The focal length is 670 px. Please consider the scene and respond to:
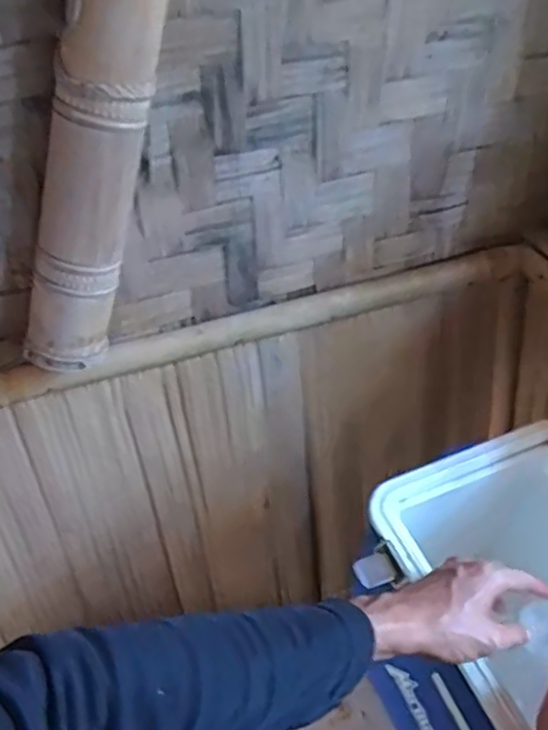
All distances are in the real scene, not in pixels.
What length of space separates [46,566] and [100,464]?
0.489 ft

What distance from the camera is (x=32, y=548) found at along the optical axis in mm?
805

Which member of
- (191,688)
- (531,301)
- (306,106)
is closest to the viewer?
(191,688)

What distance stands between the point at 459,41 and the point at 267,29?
21.4 centimetres

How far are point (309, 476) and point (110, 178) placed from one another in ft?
1.61

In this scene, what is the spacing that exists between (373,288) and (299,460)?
249 millimetres

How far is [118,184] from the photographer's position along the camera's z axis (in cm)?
57.0

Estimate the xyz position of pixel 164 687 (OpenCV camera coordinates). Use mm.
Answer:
(-61, 181, 374)

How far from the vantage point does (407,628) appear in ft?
1.51

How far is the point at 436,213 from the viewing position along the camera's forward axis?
2.643 ft

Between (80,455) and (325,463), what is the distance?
0.32 meters

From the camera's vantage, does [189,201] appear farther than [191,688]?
Yes

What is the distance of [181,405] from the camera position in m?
0.80

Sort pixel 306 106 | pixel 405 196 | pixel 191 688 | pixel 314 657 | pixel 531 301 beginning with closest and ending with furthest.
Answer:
pixel 191 688
pixel 314 657
pixel 306 106
pixel 405 196
pixel 531 301

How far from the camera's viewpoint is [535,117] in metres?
0.78

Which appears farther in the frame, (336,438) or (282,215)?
(336,438)

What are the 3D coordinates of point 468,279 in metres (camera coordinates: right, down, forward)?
(0.247, -0.108, 0.852)

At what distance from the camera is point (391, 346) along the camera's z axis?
0.87m

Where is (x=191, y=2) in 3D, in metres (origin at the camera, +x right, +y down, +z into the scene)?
(-0.073, -0.322, 0.594)

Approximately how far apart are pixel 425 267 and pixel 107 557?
541 mm

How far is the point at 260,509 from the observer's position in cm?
89.5

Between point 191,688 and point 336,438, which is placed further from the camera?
point 336,438

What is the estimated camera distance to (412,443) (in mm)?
923
